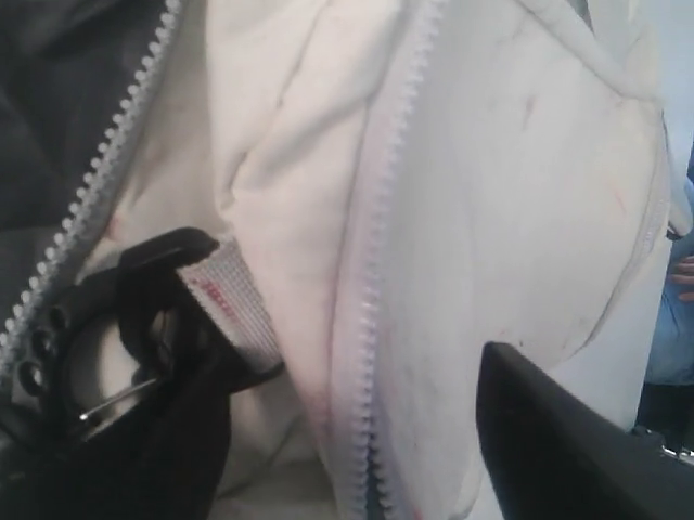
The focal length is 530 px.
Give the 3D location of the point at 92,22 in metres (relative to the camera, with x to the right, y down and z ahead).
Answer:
(-0.059, -0.050, 0.126)

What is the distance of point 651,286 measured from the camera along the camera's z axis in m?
0.689

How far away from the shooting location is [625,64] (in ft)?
1.176

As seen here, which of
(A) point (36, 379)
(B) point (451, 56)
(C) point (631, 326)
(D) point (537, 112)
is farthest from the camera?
(C) point (631, 326)

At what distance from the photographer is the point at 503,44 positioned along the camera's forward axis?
0.224m

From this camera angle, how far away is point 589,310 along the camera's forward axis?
1.179 feet

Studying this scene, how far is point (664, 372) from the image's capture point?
0.846 meters

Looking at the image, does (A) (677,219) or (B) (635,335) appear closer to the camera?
(A) (677,219)

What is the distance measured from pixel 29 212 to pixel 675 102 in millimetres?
707

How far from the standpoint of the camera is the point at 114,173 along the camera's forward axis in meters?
0.131

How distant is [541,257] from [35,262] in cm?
25.7

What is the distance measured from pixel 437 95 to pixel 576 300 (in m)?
0.214

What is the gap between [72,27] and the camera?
0.125 m

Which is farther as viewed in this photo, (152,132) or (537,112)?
(537,112)

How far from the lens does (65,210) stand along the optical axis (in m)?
0.128

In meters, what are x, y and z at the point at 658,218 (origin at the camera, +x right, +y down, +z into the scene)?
(0.211, -0.012, 0.363)

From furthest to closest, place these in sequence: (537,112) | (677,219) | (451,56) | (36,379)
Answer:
(677,219), (537,112), (451,56), (36,379)

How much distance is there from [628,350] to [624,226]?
0.387 metres

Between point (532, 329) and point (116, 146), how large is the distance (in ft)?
0.859

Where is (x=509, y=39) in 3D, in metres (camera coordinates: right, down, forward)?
(0.069, -0.083, 0.227)

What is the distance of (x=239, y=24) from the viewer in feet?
0.421

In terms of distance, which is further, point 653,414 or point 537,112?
point 653,414

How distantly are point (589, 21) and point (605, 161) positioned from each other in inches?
3.50
